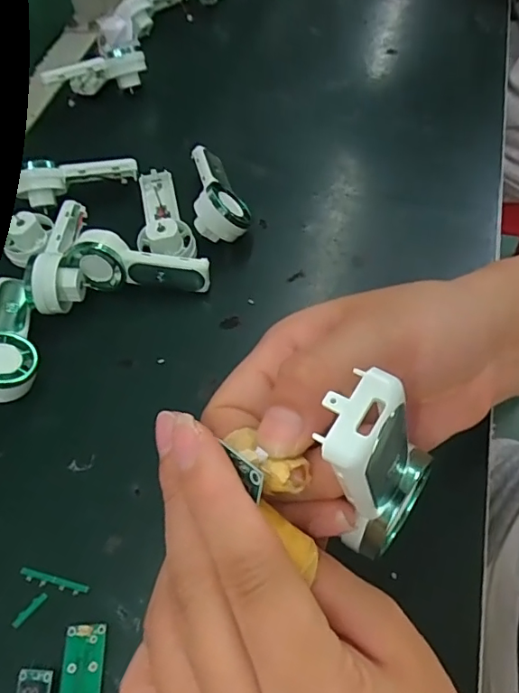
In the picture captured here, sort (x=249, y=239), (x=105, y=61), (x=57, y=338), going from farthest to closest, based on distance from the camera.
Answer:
1. (x=105, y=61)
2. (x=249, y=239)
3. (x=57, y=338)

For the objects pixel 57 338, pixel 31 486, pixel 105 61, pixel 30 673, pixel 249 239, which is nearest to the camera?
pixel 30 673

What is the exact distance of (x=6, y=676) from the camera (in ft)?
0.807

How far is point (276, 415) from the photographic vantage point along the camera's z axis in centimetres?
14.4

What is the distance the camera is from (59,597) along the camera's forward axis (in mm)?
263

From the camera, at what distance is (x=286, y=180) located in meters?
0.412

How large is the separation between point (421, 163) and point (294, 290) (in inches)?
6.35

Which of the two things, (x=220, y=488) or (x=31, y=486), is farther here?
(x=31, y=486)

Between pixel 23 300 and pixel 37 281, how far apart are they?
1.5 cm

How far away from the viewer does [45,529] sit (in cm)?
28.0

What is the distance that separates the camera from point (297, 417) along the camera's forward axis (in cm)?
14.2

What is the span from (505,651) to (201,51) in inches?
22.18

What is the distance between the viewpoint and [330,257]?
14.53 inches

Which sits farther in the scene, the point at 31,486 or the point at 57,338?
the point at 57,338

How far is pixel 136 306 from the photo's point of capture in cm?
34.9

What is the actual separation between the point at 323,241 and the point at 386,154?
0.104 meters

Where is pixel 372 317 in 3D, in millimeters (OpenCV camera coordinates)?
(34, -9, 157)

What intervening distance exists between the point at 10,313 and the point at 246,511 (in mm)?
260

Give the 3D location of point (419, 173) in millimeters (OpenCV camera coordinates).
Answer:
(125, -135, 410)

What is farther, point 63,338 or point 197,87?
point 197,87

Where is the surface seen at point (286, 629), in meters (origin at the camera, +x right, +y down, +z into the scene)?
(0.006, 0.064, 0.119)

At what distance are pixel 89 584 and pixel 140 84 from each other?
0.410m

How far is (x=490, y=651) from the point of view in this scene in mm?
322
